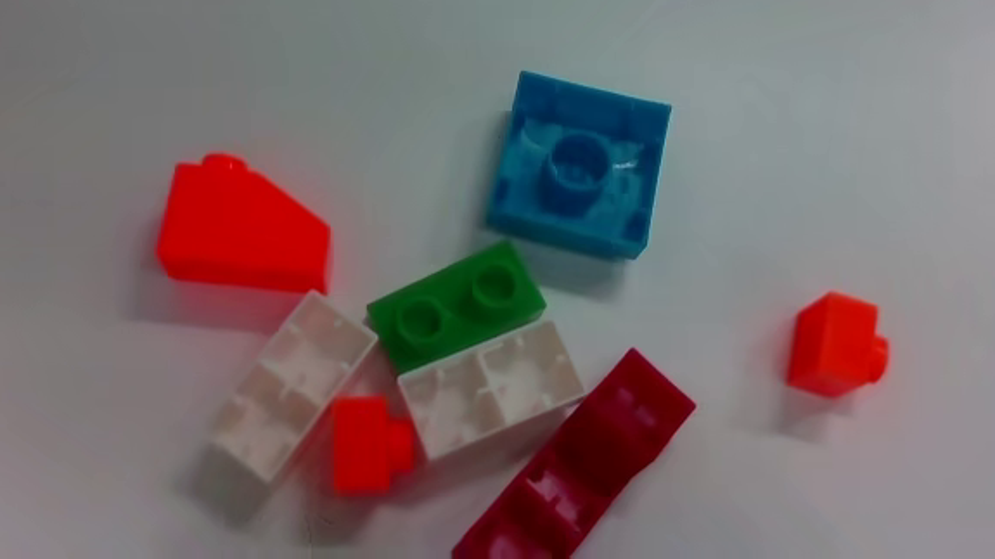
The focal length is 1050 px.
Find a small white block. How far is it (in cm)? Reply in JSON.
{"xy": [308, 360], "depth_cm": 18.8}
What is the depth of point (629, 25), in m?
0.230
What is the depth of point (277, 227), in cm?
19.5
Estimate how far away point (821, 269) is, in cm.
21.1
